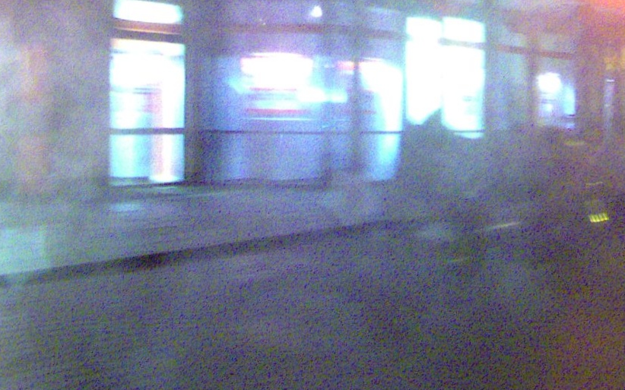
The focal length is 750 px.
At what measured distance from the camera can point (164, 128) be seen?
11853mm

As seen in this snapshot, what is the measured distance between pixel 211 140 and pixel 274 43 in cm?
187

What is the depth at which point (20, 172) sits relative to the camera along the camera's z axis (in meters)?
10.2

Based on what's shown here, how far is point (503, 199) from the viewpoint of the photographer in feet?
24.1

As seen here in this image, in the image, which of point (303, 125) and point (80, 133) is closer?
point (80, 133)

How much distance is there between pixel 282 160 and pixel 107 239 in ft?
18.4

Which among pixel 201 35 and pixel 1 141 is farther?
pixel 201 35

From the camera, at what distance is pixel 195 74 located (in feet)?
39.6

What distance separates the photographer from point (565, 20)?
54.4ft

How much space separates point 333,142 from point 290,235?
4.21 m

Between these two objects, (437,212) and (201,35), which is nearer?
(437,212)

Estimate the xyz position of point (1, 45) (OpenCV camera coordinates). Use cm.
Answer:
(-422, -194, 982)

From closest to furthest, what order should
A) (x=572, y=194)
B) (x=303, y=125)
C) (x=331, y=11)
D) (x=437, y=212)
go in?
(x=572, y=194) < (x=437, y=212) < (x=331, y=11) < (x=303, y=125)

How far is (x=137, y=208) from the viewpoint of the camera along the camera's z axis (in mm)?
9096

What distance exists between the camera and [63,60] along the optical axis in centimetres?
1048

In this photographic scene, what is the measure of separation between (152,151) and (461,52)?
635 cm

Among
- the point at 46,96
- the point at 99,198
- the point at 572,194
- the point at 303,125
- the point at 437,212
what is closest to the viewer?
the point at 572,194

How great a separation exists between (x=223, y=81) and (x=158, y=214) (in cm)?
367

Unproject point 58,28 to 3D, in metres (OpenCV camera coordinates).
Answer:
(-3.62, -2.27, 10.38)

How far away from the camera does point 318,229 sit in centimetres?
828

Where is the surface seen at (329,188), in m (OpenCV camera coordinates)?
(0.25, -0.11, 11.87)

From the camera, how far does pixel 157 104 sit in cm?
1223

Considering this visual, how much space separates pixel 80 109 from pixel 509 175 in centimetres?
638
